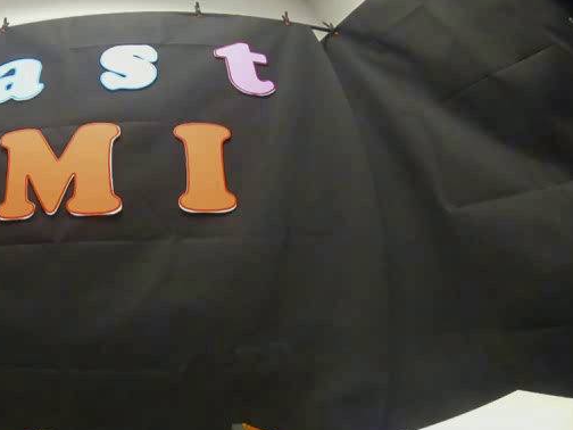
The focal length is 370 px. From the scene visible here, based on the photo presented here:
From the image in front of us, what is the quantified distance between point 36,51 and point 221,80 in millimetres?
745

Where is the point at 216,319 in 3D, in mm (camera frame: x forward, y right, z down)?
(1013, -193, 340)

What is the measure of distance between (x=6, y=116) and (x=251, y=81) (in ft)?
2.91

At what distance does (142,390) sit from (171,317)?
0.26 m

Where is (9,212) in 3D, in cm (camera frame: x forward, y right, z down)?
(89.7, -81.1, -4.6)

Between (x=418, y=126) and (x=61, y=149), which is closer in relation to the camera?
(x=61, y=149)

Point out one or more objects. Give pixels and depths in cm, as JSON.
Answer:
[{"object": "booth wall", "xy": [133, 317], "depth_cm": 93.7}]

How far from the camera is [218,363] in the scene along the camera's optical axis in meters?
0.98

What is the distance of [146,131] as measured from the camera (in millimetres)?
1121

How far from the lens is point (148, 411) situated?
86.9 cm

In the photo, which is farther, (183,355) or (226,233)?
(226,233)

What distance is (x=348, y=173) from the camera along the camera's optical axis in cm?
127.3

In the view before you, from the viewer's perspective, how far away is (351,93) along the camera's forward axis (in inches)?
54.75

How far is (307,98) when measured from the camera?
53.09 inches

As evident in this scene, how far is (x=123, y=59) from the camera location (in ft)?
3.95

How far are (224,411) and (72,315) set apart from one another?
0.56m

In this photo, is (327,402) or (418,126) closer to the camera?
(327,402)

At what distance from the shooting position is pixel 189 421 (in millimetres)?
900
